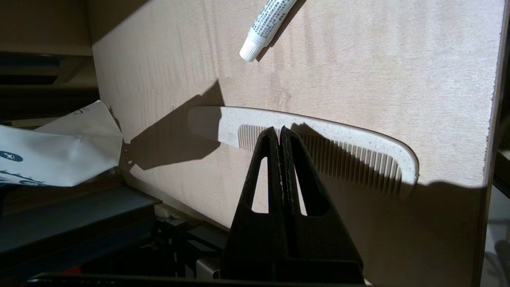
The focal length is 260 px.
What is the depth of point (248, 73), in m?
0.15
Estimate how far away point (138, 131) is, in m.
0.31
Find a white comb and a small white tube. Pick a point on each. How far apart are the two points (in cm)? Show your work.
White comb: pixel (356, 154), depth ≈ 11.3 cm
Small white tube: pixel (264, 27), depth ≈ 12.4 cm
Difference in the image plane ≈ 7.4 cm
Depth difference = 12.4 − 11.3 = 1.1 cm
Straight-line distance = √(difference in the image plane² + depth difference²) = √(7.4² + 1.1²) = 7.5 cm
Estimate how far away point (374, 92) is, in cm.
10.3
